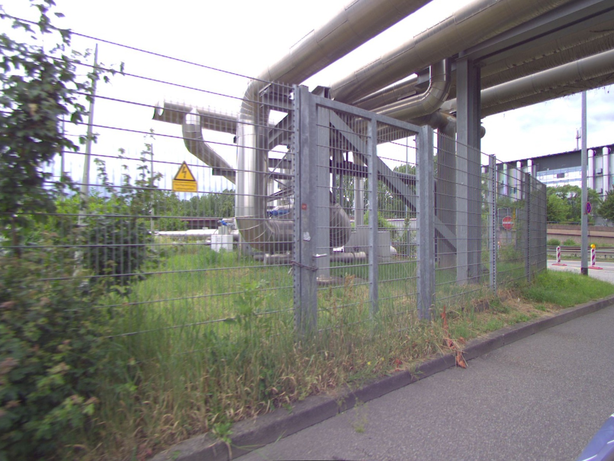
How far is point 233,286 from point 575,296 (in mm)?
6885

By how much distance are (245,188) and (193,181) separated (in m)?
0.46

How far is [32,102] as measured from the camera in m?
2.35

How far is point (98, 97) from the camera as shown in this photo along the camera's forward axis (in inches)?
104

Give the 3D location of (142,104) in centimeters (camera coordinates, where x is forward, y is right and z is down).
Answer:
(286, -122, -90)

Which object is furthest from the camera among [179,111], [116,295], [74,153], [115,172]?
[116,295]

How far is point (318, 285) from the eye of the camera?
751 cm

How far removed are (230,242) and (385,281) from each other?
5563 mm

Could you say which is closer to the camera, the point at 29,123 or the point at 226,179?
the point at 29,123

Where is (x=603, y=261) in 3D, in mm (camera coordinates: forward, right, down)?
(27185, 21627, 2176)

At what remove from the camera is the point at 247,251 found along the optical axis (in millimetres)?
13151

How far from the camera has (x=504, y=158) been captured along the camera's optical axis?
7.09 meters

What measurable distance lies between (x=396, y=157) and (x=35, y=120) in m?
3.50

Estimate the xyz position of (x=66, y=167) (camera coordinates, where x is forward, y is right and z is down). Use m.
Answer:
(2.64, -1.64, -0.41)

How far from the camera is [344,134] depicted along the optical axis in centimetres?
402

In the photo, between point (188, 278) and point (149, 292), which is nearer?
point (149, 292)

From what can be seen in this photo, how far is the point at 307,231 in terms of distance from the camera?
3.66 meters

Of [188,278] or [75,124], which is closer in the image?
[75,124]

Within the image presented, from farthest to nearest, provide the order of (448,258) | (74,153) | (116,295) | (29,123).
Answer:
(448,258), (116,295), (74,153), (29,123)

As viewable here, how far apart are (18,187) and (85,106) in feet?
2.25

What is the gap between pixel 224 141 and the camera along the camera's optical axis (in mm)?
3135

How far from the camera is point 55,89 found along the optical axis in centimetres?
239

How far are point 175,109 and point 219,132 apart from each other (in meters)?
0.36
